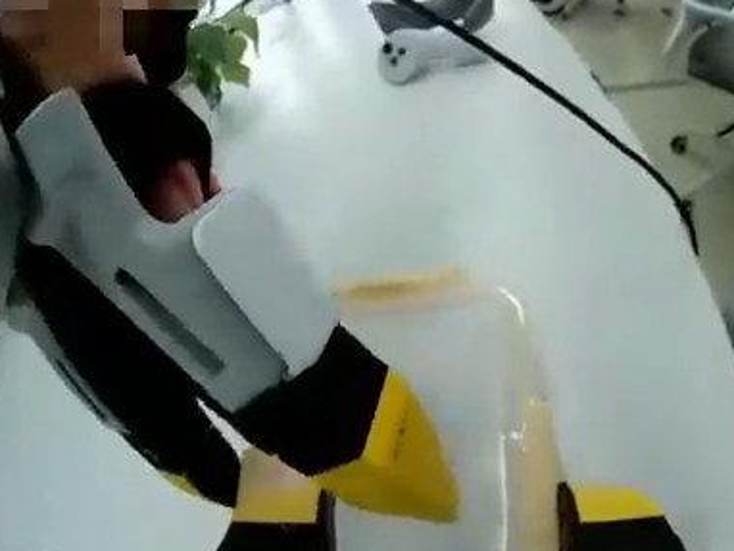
Less than 28 centimetres between the lens and the spot at (433,419)? Write 1 for yes and 0 for no. -> 1
how far between the spot at (310,123) and the spot at (285,87) -> Taking depth into account, the spot at (310,123) and the spot at (285,87) are 19.1 centimetres apart.
Okay, the spot at (358,235) versus the spot at (729,240): which one's closer to the camera? -> Between the spot at (358,235) and the spot at (729,240), the one more in the foreground is the spot at (358,235).
in the picture how much farther away the spot at (604,37) is than the spot at (285,87) -> The offset in depth of the spot at (604,37) relative to the spot at (285,87) is 109.5 centimetres.
What is the depth value of the spot at (310,123)? -> In camera coordinates, the spot at (310,123) has a depth of 47.2 centimetres.
How distant is the spot at (729,240) from the spot at (433,419)? -> Measured point to point, the spot at (433,419) and the spot at (729,240) are 116.6 centimetres apart.
